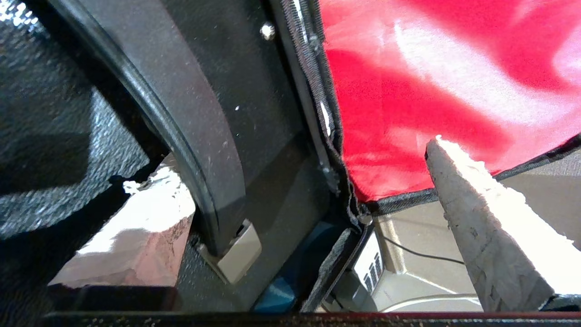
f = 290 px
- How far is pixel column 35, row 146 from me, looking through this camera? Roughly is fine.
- 9 cm
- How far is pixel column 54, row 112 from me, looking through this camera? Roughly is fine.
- 9 cm
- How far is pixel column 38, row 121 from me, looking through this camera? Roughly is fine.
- 8 cm
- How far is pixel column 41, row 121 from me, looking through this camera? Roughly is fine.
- 9 cm
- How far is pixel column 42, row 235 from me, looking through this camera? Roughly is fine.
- 9 cm
